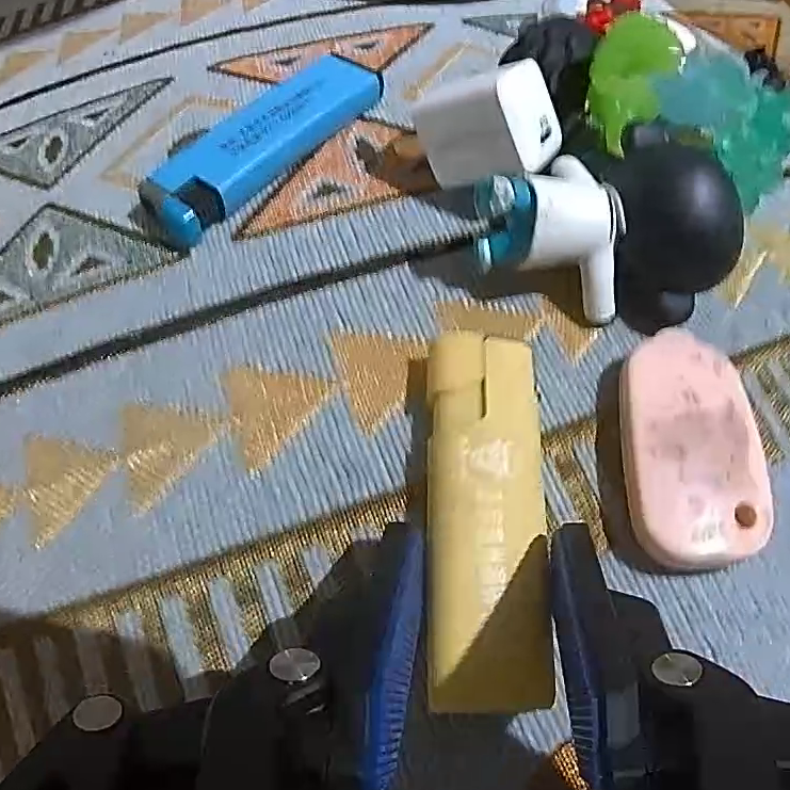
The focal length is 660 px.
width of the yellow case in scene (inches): 0.9
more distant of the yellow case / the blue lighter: blue lighter
